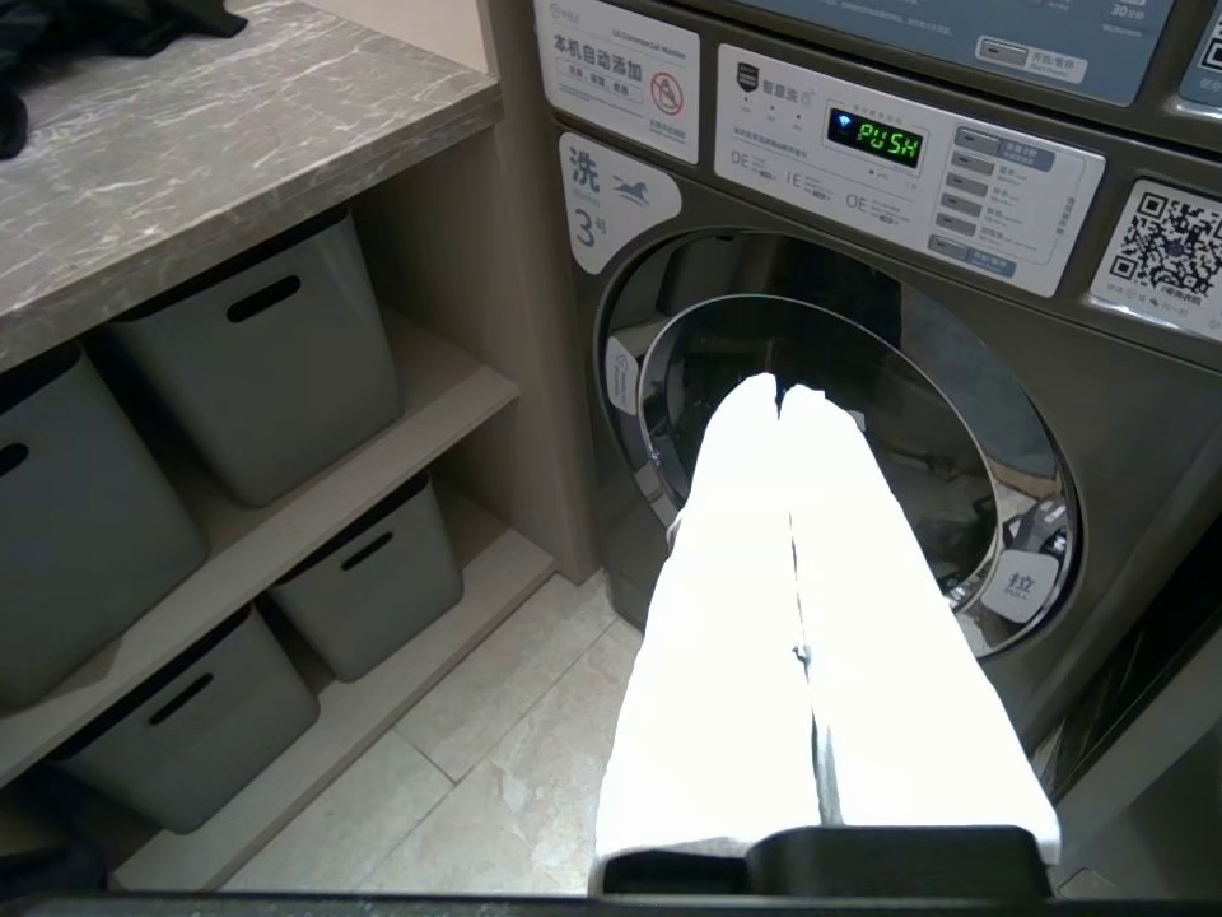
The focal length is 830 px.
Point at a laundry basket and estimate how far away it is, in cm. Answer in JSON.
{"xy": [257, 348], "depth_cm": 83.5}
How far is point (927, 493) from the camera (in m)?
0.78
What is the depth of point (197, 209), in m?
0.63
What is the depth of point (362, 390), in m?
0.98
